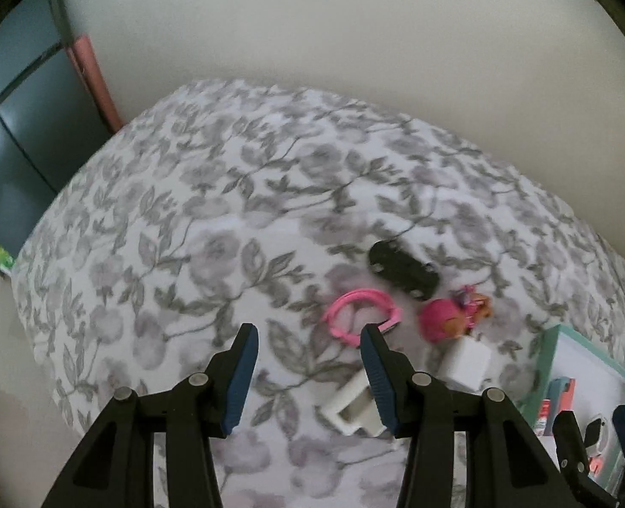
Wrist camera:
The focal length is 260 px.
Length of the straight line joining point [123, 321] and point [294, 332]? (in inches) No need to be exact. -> 8
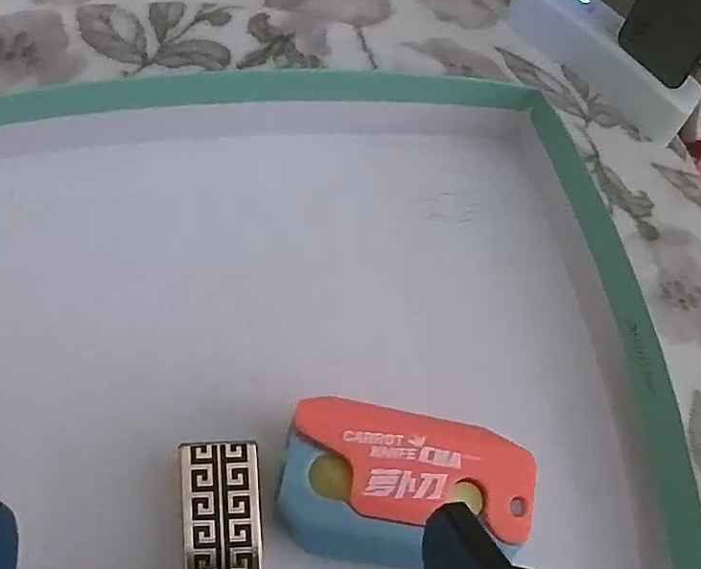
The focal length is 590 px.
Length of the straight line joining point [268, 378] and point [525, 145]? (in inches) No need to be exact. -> 6
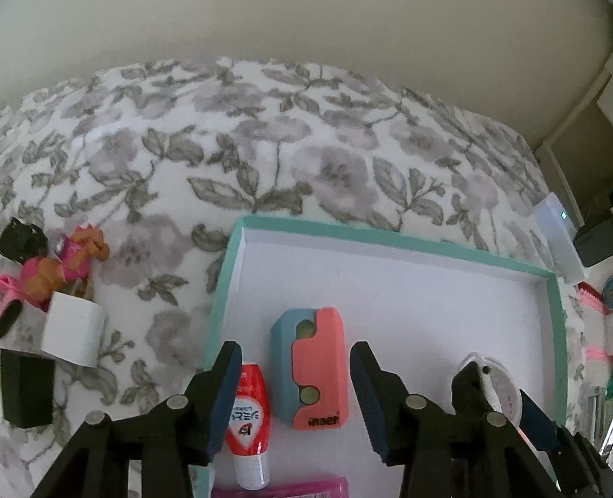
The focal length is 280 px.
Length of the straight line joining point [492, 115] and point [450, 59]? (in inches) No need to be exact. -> 5
